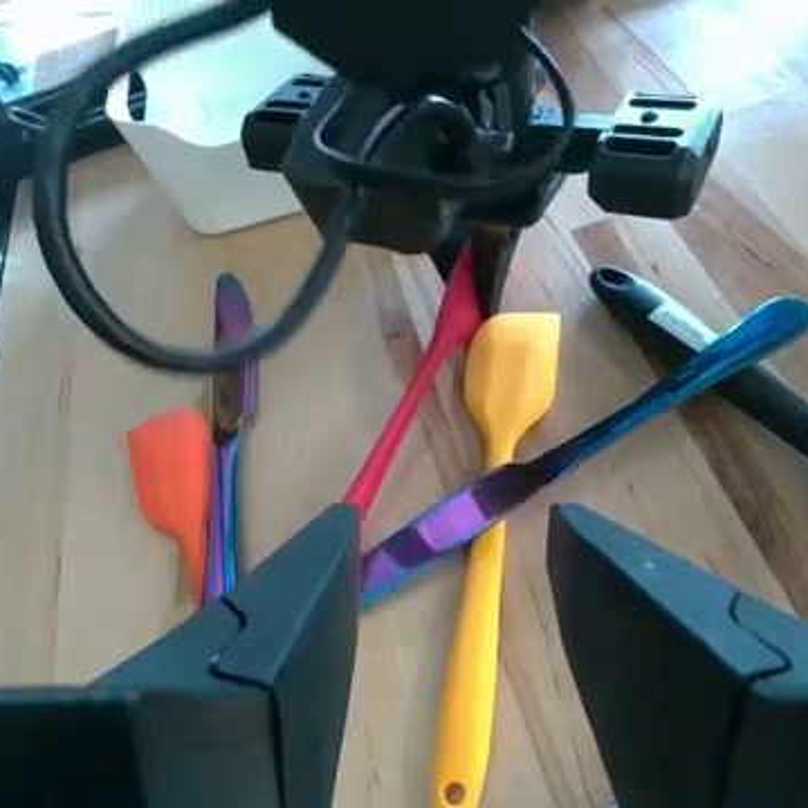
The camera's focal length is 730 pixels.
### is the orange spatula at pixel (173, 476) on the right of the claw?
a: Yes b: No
b

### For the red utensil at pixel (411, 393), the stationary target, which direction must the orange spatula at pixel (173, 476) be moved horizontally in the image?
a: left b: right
b

